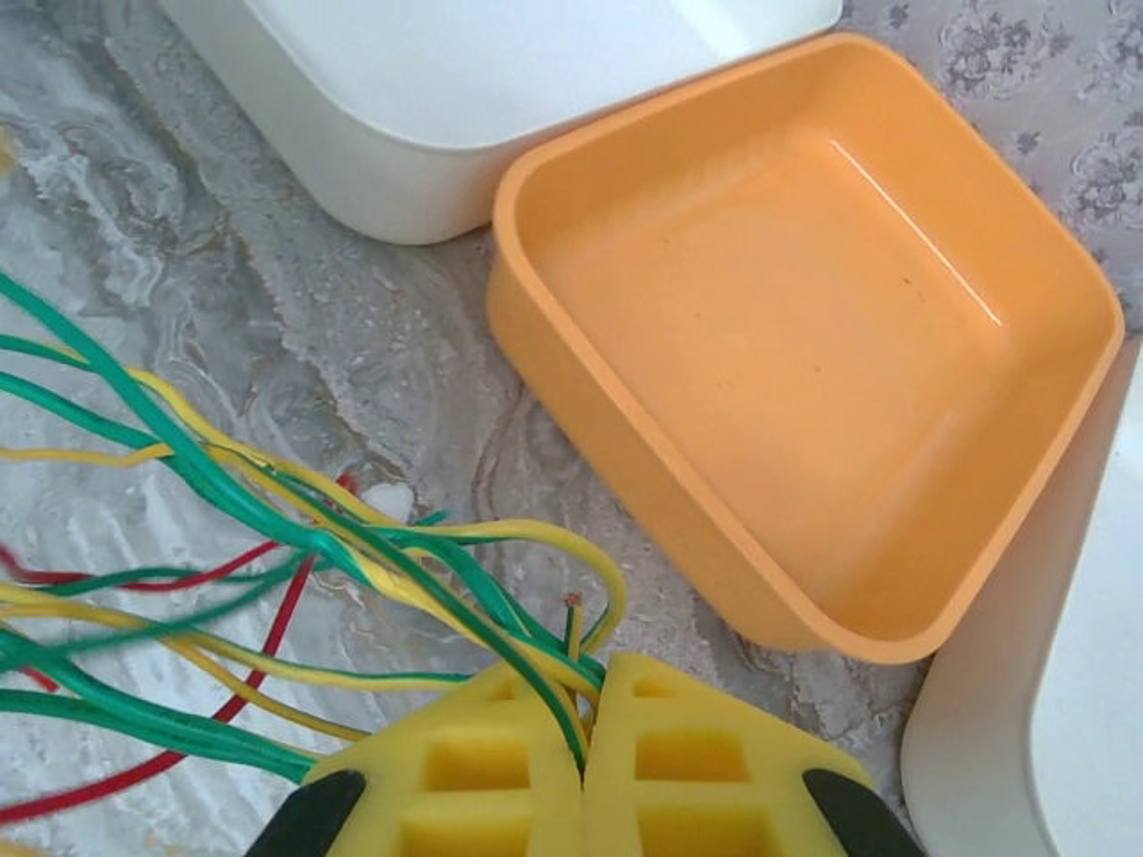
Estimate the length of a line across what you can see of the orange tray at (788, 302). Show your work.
True size ≈ 24.6 cm
Edges: (613, 115), (1004, 544)
Size in the image = √((1004 − 613)² + (544 − 115)²) = 580 px
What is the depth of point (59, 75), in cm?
29.5
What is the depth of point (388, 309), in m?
0.308
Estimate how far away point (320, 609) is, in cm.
24.8
